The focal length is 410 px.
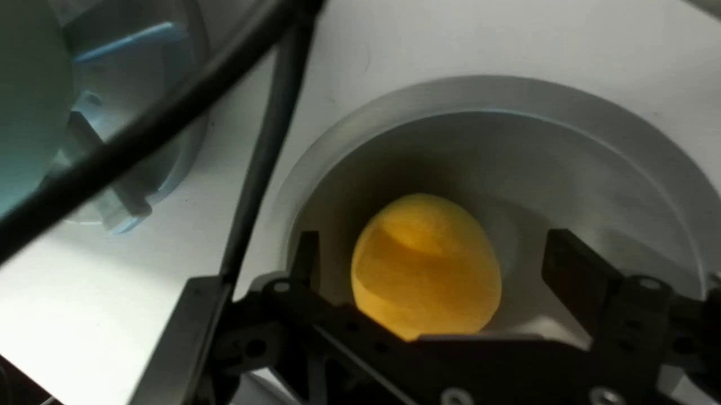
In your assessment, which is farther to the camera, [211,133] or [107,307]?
[107,307]

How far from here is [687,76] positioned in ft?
0.39

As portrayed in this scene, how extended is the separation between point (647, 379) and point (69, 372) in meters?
0.26

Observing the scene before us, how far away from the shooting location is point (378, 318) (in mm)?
149

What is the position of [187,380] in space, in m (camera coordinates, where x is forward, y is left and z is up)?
(0.080, 0.034, -0.035)

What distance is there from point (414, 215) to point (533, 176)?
0.04 metres

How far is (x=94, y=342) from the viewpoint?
0.21 m

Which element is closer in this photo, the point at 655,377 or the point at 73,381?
the point at 655,377

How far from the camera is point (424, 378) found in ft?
0.24

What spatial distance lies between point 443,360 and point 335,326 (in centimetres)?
2.4

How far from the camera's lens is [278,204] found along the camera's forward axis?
0.545 feet

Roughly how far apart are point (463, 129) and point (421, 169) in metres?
0.02

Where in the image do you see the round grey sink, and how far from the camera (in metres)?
(495,93), 0.134 metres

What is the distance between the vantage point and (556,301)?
15.5cm

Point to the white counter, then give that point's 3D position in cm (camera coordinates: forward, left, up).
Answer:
(141, 247), at (19.1, 10.1, -2.0)

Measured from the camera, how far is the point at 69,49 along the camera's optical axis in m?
0.14

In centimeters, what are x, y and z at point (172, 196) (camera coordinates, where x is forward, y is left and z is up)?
(18.1, 8.2, 0.3)

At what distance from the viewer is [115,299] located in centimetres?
20.3

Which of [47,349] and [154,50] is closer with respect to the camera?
[154,50]
